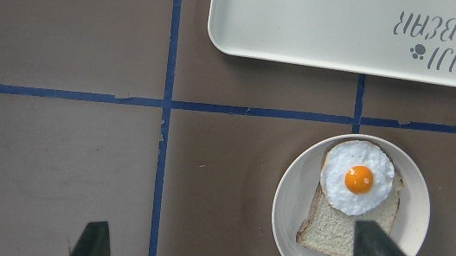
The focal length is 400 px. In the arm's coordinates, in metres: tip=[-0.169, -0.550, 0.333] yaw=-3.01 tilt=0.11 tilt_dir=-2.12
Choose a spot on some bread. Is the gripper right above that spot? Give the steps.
Bread: pixel (326, 233)
Spot straight below the gripper: (190, 128)
Gap right in the picture ≈ 0.164 m
Gap up in the picture ≈ -0.135 m
Picture right, in the arm's axes = (cos(yaw), sin(yaw)) = (cos(-3.01), sin(-3.01)) = (-0.991, -0.131)
Picture up, in the arm's axes = (-sin(yaw), cos(yaw)) = (0.131, -0.991)
Move = gap right × picture right + gap up × picture up = 0.164 × (-0.991, -0.131) + (-0.135) × (0.131, -0.991) = (-0.180, 0.112) m
New position = tip + move = (-0.169, -0.550) + (-0.180, 0.112) = (-0.349, -0.438) m
Length of the move = √((-0.180)² + 0.112²) = 0.212 m
Lined up (within 0.02 m)? 0.212 ≥ 0.02, so no
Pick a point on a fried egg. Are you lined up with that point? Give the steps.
Fried egg: pixel (356, 175)
Spot straight below the gripper: (190, 128)
Gap right in the picture ≈ 0.195 m
Gap up in the picture ≈ -0.059 m
Picture right, in the arm's axes = (cos(yaw), sin(yaw)) = (cos(-3.01), sin(-3.01)) = (-0.991, -0.131)
Picture up, in the arm's axes = (-sin(yaw), cos(yaw)) = (0.131, -0.991)
Move = gap right × picture right + gap up × picture up = 0.195 × (-0.991, -0.131) + (-0.059) × (0.131, -0.991) = (-0.201, 0.033) m
New position = tip + move = (-0.169, -0.550) + (-0.201, 0.033) = (-0.370, -0.517) m
Length of the move = √((-0.201)² + 0.033²) = 0.204 m
Lined up (within 0.02 m)? 0.204 ≥ 0.02, so no
